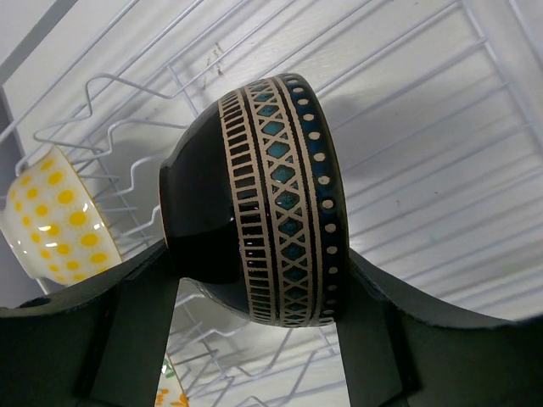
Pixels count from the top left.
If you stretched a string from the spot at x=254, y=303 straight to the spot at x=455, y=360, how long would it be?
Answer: About 7.3 cm.
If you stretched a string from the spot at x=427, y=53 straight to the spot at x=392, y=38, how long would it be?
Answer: About 2.6 cm.
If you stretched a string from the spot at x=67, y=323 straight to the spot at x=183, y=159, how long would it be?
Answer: About 6.8 cm.
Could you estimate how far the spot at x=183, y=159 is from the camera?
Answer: About 11.9 cm.
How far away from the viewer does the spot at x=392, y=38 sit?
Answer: About 23.0 cm.
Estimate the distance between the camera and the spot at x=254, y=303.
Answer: About 11.5 cm.
